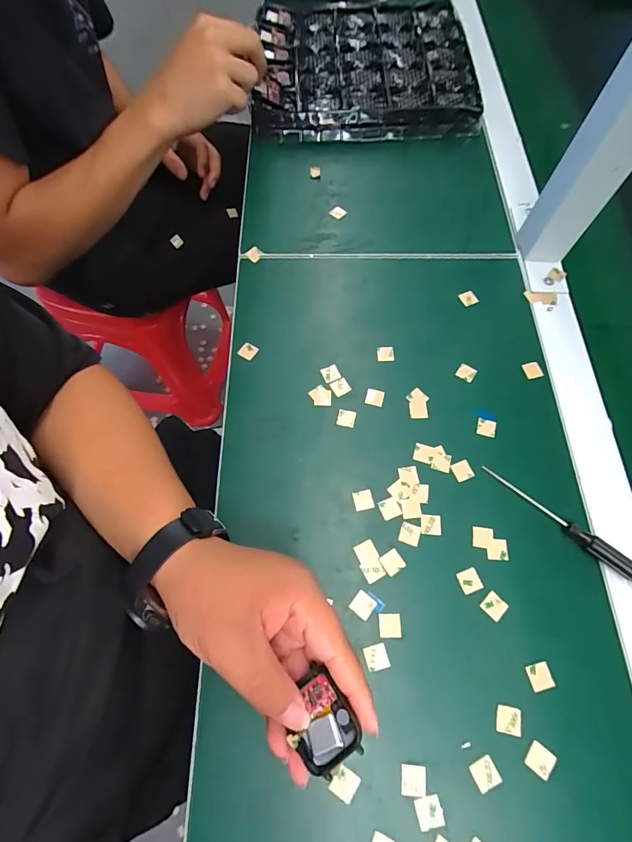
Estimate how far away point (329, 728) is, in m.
0.211
